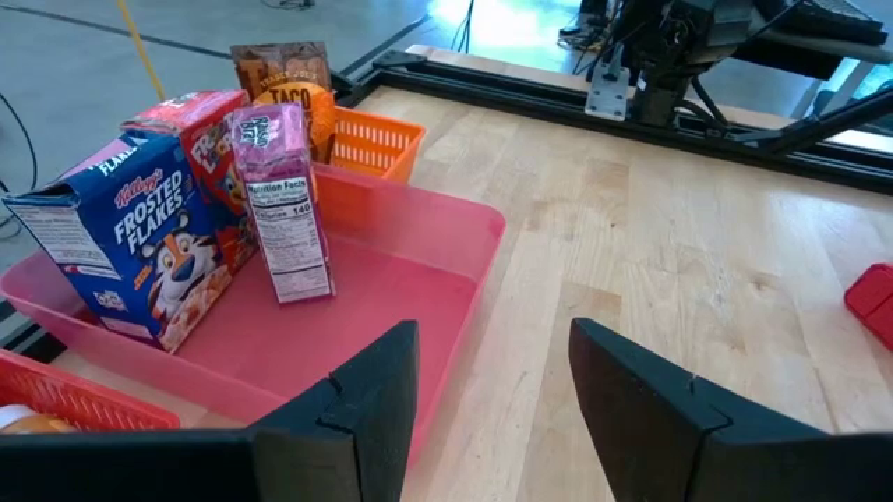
- In the camera image, if the gripper moves a little to the right, is it moving away from or toward the purple packet at (x=268, y=130)?
- away from
- Which side of the gripper, left or right, faces toward the purple packet at (x=268, y=130) in the camera image?
- left
